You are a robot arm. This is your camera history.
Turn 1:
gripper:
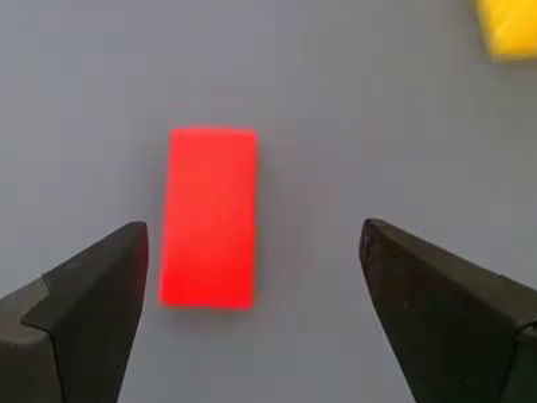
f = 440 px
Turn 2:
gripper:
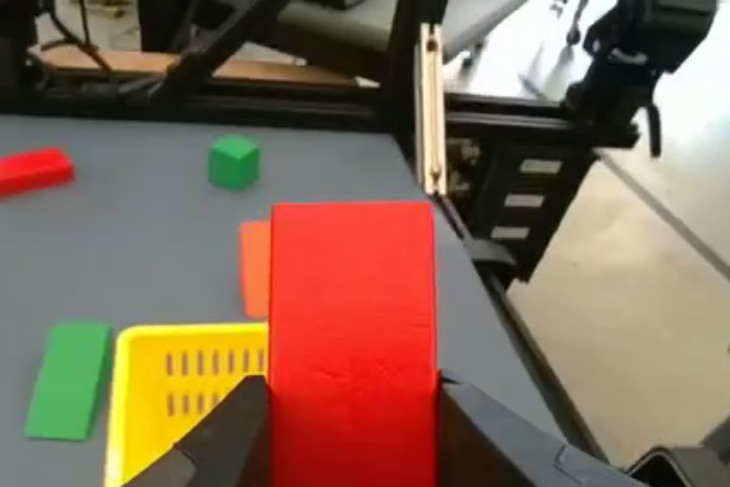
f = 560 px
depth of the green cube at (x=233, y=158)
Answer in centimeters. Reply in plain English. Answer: 42.6 cm.
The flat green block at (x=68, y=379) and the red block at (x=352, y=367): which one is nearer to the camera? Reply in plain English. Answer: The red block is in front.
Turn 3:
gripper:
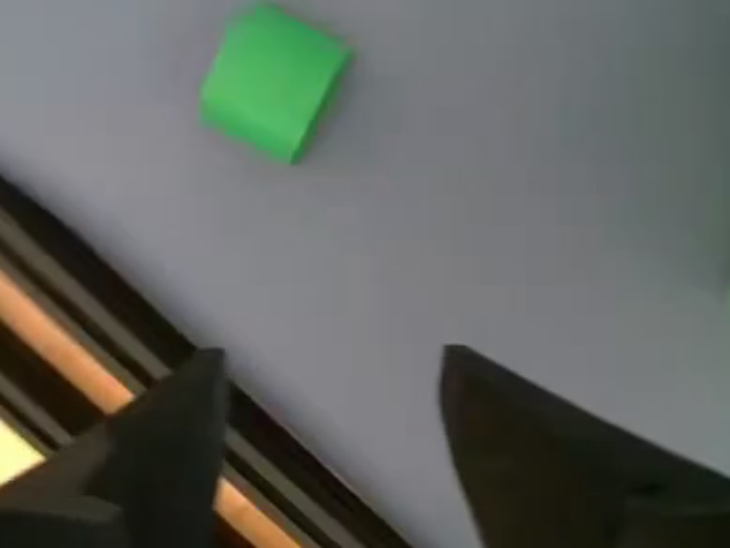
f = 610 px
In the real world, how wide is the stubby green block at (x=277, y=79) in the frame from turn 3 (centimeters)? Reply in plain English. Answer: Around 3.5 cm, I'd say.
